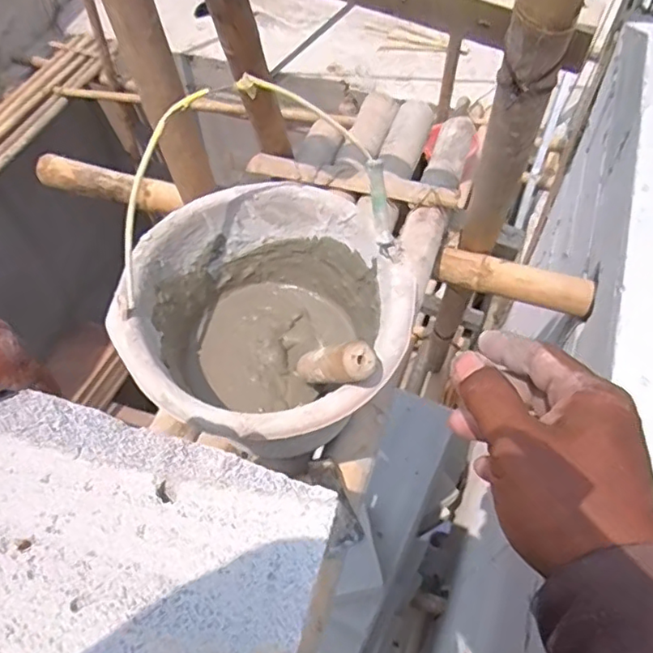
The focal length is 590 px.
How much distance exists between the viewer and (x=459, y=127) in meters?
0.970

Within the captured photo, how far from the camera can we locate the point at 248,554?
7.18 inches

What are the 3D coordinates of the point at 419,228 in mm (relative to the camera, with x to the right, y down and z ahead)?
(135, -143, 854)

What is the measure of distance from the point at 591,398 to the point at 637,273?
20.19 inches

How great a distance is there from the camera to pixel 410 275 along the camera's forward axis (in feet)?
1.834

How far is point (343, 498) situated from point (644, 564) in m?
0.432

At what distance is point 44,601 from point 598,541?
7.25 inches

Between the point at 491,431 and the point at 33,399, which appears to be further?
the point at 491,431

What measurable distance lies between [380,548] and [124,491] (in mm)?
1268

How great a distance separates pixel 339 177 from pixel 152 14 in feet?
1.121

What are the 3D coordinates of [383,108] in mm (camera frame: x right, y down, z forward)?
(102, -388, 1046)

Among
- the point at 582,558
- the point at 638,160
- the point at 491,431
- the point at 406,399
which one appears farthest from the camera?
the point at 406,399

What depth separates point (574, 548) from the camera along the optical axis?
0.216 meters

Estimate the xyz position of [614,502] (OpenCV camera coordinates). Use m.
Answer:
(0.109, 0.067, 0.222)

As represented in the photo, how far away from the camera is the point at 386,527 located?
137.6 cm

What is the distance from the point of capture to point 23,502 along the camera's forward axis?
18.1 centimetres

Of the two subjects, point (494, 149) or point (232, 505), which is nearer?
point (232, 505)

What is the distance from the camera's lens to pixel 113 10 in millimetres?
644

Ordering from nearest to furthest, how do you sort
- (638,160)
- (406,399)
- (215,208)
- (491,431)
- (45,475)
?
(45,475), (491,431), (215,208), (638,160), (406,399)

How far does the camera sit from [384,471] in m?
1.465

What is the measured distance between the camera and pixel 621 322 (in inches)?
26.42

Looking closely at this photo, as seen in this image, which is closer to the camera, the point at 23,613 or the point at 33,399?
the point at 23,613

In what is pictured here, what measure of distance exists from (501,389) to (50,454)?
0.185m
